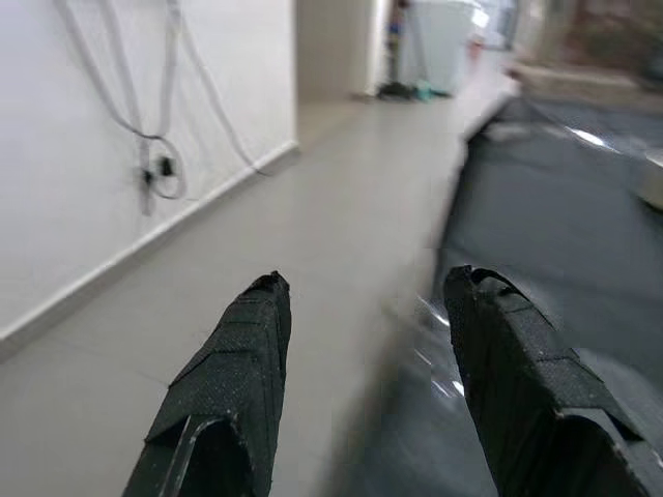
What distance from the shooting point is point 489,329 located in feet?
0.255

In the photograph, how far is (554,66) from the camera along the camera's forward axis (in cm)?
95.6

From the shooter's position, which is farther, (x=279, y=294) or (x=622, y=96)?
(x=622, y=96)

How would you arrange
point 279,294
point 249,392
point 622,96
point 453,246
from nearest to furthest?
point 249,392, point 279,294, point 453,246, point 622,96

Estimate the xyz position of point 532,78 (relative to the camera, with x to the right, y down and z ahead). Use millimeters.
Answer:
(462, -384, 944)

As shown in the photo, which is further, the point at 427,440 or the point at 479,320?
the point at 427,440

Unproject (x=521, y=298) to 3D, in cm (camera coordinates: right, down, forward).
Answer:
(3.7, 1.0, 8.1)

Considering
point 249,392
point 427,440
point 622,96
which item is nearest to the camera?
point 249,392

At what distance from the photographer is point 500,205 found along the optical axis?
0.363 metres

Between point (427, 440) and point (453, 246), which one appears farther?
point (453, 246)

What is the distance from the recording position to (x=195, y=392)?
62 mm

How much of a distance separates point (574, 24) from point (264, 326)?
44.18 inches

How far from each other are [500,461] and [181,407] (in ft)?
0.178

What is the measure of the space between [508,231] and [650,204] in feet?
0.524

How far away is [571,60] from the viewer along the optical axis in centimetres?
94.1

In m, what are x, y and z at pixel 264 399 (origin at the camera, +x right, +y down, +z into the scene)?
(-0.011, 0.026, 0.072)

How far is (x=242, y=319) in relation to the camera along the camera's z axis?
0.079 metres

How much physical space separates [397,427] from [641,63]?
1.074 meters

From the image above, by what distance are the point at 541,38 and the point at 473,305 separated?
1.118m

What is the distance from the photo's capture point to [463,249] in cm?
30.6

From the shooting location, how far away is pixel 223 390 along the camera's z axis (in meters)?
0.063

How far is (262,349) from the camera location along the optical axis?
72 millimetres

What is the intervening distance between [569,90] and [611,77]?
8.8 centimetres
